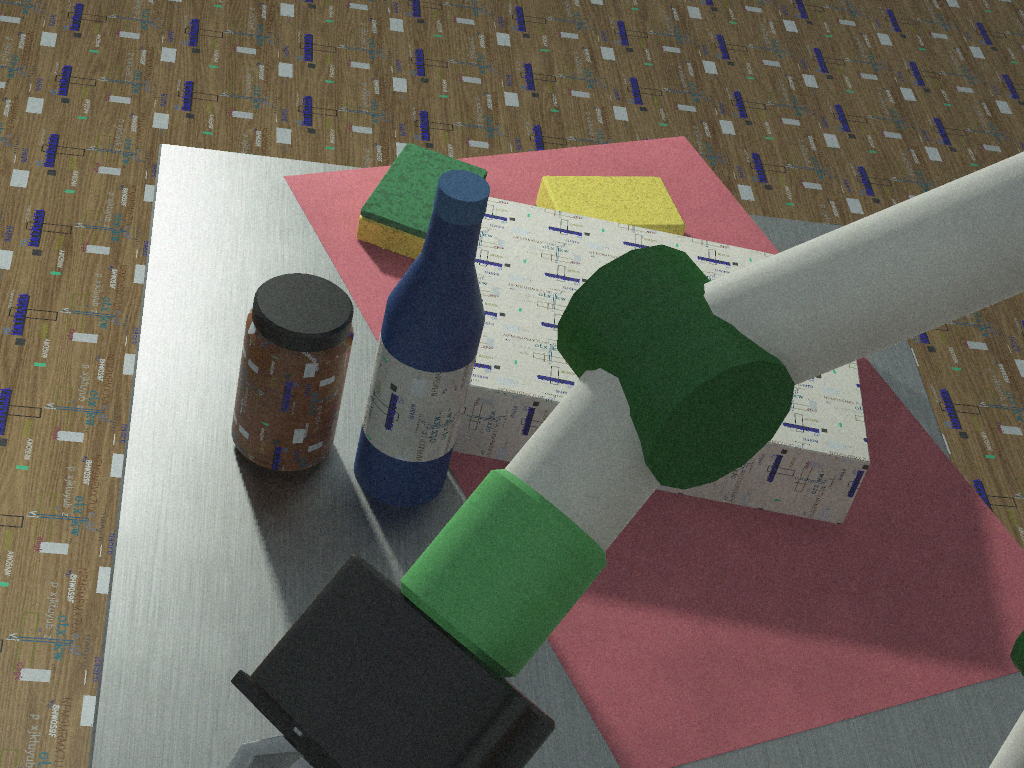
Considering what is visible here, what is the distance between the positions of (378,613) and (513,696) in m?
0.069

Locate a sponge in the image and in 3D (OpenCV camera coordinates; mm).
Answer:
[406,200], at (-78, -136, 1366)

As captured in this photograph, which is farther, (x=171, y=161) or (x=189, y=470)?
(x=171, y=161)

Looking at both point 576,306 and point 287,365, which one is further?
point 287,365

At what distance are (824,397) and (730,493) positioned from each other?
9.3 cm

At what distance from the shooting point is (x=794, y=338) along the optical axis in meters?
0.657

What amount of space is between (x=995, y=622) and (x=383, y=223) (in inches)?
20.24

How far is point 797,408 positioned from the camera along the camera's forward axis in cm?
122.5

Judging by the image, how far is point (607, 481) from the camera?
655mm

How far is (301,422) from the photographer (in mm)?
1136

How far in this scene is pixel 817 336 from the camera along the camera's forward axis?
25.88 inches

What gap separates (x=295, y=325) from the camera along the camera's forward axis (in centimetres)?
109.7

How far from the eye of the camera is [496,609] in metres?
0.645

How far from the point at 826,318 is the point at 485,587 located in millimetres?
155

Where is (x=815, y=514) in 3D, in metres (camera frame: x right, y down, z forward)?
(0.204, 0.088, 1.232)

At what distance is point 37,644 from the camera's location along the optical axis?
7.090 feet

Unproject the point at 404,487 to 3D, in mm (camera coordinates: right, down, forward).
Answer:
(-68, 65, 1157)
